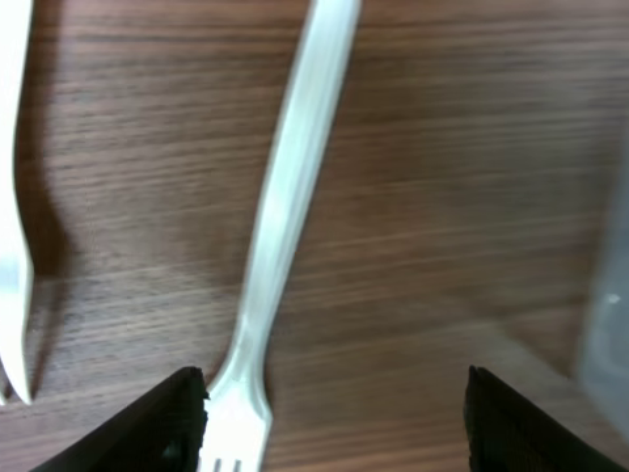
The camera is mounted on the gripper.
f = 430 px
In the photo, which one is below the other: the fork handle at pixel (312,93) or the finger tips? The finger tips
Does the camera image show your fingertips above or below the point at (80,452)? Above
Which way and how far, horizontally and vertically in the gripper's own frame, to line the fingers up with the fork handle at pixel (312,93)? Left 0.5 cm / up 5.8 cm
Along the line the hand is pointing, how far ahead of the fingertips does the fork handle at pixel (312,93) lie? Approx. 3.7 cm
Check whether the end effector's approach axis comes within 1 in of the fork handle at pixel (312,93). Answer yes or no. No
